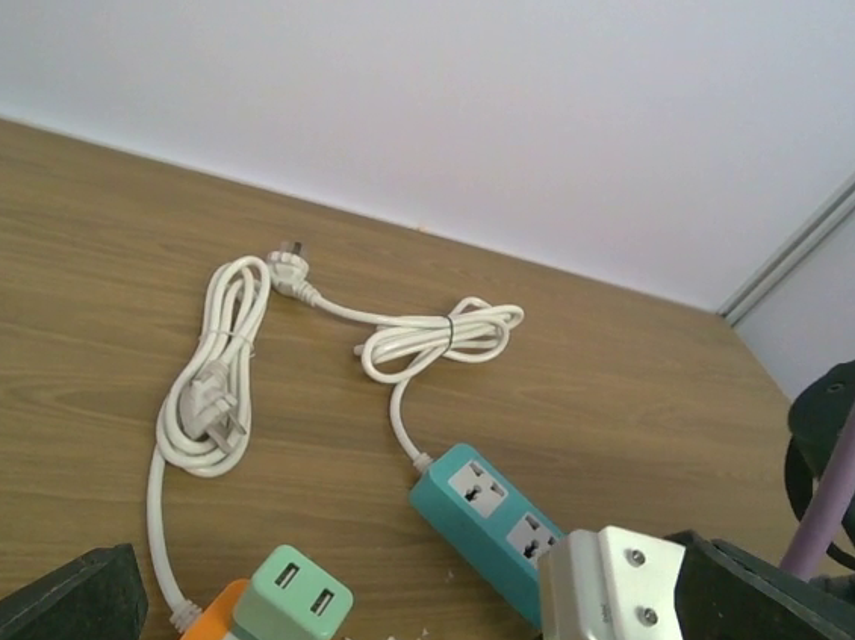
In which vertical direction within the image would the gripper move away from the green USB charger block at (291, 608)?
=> Up.
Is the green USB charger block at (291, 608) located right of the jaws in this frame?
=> No.
